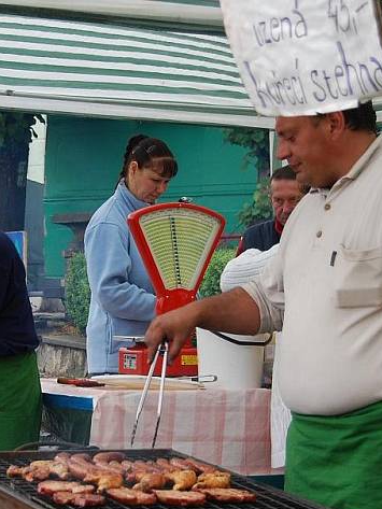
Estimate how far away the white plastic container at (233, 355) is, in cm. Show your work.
Opposite edges: (196, 339), (270, 339)
Real size ≈ 33.0 cm
Apparent size = 270 - 196 = 74 px
Focal length ≈ 1230 px
Depth = focal length × real size / apparent size = 1230 × 33.0 / 74 = 548.5 cm
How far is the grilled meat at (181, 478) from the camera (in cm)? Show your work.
Opposite edges: (166, 477), (197, 477)
Real size ≈ 9.4 cm
Apparent size = 197 - 166 = 31 px
Depth = focal length × real size / apparent size = 1230 × 9.4 / 31 = 373.0 cm
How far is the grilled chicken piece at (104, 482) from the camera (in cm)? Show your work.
Opposite edges: (85, 481), (122, 476)
Real size ≈ 11.2 cm
Apparent size = √((122 - 85)² + (481 - 476)²) = 37 px
Depth = focal length × real size / apparent size = 1230 × 11.2 / 37 = 372.3 cm
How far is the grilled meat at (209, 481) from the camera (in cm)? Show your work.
Opposite edges: (192, 485), (231, 482)
Real size ≈ 11.5 cm
Apparent size = √((231 - 192)² + (485 - 482)²) = 39 px
Depth = focal length × real size / apparent size = 1230 × 11.5 / 39 = 362.7 cm
